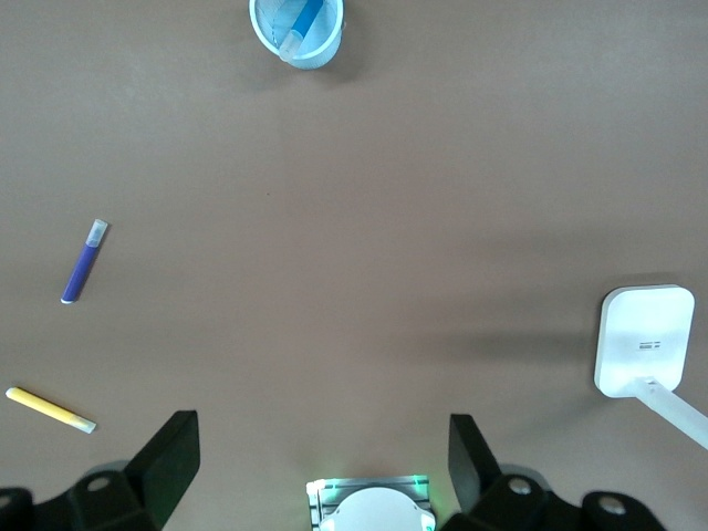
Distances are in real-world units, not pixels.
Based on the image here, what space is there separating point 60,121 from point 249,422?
485mm

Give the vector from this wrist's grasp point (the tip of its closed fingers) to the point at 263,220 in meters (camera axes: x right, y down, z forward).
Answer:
(-0.112, -0.121, 0.403)

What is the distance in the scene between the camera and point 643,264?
0.584 m

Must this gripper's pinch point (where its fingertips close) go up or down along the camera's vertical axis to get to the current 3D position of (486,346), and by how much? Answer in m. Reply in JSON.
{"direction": "down", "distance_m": 0.056}

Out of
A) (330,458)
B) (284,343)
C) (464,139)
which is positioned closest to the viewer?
(464,139)

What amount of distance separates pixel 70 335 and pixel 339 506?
48.4cm

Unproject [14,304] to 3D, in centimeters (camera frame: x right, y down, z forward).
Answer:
(-48.5, 5.3, 60.1)

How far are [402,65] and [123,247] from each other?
1.424ft

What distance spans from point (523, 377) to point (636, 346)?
161 millimetres

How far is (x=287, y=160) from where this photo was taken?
54.5cm

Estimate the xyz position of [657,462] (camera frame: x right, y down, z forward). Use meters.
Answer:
(0.480, 0.313, 0.677)

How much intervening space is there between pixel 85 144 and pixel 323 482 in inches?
23.67

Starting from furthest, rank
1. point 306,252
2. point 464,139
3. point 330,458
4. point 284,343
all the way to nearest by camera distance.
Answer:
point 330,458 > point 284,343 > point 306,252 > point 464,139

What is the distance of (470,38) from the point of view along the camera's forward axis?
50.5cm

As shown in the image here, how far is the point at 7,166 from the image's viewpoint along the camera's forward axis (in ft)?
1.793

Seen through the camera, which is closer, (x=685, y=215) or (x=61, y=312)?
(x=685, y=215)

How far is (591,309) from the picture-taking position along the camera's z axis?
603mm

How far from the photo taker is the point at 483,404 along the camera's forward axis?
2.123ft

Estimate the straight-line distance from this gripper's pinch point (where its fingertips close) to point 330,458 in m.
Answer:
0.567

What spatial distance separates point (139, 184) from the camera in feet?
1.815

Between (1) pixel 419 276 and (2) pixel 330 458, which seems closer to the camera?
(1) pixel 419 276

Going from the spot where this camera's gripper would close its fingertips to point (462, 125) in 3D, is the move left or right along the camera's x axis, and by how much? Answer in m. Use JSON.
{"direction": "right", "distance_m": 0.143}

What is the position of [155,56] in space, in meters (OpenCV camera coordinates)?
(-0.242, -0.253, 0.511)

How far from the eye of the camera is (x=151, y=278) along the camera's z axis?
1.934ft

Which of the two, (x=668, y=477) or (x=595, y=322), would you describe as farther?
(x=668, y=477)

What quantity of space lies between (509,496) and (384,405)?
1.863ft

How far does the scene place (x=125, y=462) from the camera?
2.214ft
